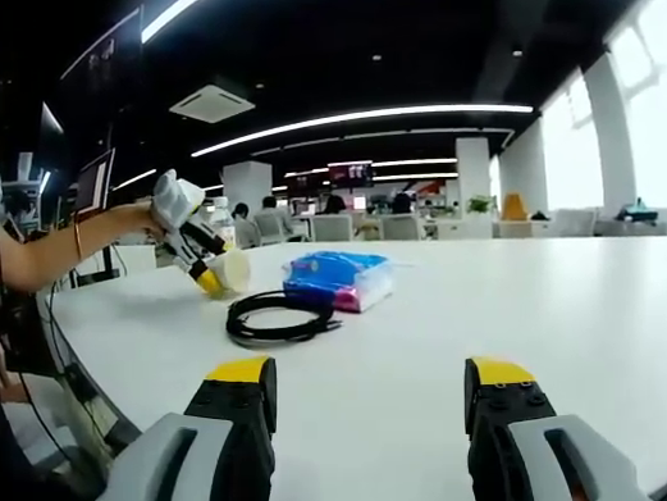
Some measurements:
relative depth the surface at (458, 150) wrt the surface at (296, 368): 4096 mm.
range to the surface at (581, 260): 454 mm.
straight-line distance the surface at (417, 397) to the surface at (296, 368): 103 mm.
